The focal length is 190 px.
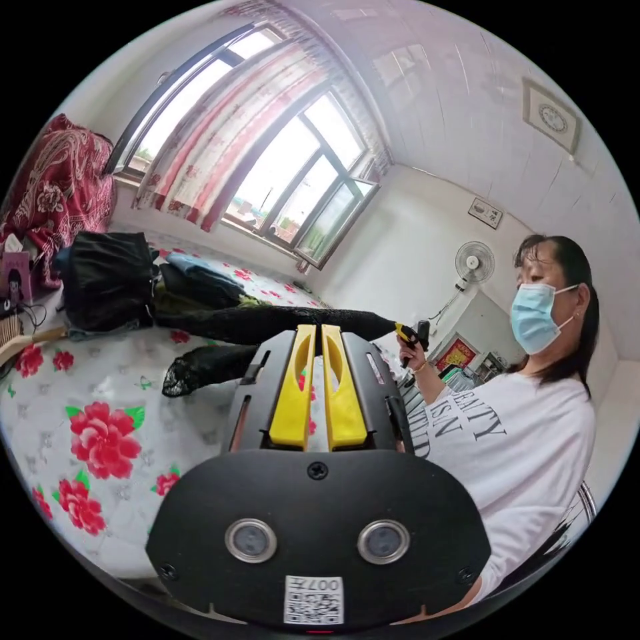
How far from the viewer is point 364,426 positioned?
6.5 centimetres

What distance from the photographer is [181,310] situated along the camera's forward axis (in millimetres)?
612

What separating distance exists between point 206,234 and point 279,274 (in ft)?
3.707

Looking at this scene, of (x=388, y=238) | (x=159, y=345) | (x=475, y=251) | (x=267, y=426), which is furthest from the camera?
(x=388, y=238)

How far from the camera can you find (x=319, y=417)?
2.439 feet

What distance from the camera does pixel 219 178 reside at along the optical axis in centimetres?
114.6

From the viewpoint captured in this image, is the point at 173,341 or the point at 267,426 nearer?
the point at 267,426

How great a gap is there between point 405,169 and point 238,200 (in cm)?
261.8

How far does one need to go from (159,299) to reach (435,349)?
254.4 centimetres

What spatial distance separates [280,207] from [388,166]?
201.3 centimetres

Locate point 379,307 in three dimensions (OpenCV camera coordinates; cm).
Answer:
(75.2, -25.6, 241.1)

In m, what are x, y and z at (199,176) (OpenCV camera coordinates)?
(-1.002, -1.219, 1.033)

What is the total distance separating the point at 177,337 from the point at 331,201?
2.685m

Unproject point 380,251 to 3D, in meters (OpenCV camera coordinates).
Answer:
(0.803, -1.037, 2.402)

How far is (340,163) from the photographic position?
6.562ft

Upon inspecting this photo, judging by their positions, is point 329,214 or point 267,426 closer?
point 267,426

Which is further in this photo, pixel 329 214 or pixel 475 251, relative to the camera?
pixel 329 214

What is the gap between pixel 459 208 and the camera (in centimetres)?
186.6

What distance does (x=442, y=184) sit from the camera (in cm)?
197.2

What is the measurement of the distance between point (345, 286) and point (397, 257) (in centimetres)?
82.3

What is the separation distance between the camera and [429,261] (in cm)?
209.6

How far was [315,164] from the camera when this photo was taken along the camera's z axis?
1898mm

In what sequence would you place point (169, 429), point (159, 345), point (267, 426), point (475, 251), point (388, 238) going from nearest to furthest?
point (267, 426) → point (169, 429) → point (159, 345) → point (475, 251) → point (388, 238)
